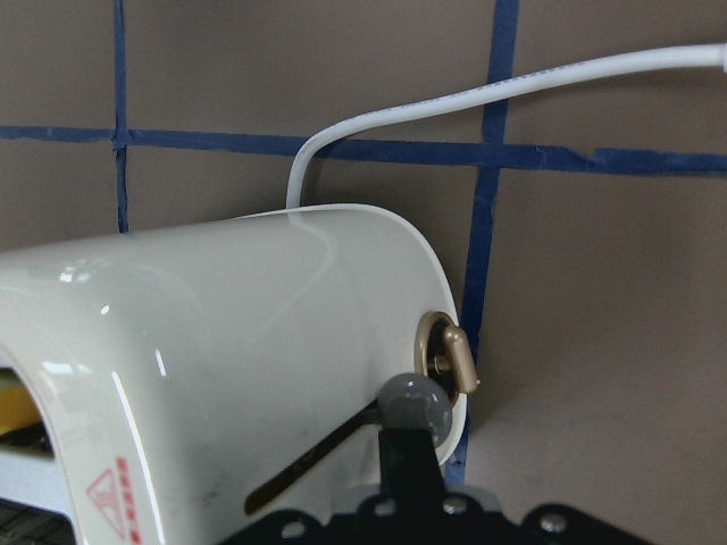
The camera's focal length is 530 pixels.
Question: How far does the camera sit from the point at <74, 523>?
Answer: 13.1 centimetres.

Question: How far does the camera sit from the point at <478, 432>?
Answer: 24.8 centimetres.

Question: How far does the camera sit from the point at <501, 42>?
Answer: 21.6 centimetres.

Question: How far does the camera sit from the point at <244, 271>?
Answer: 14.4 centimetres.

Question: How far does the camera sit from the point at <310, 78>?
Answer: 26.3 centimetres.

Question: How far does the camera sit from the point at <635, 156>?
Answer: 19.9 centimetres.

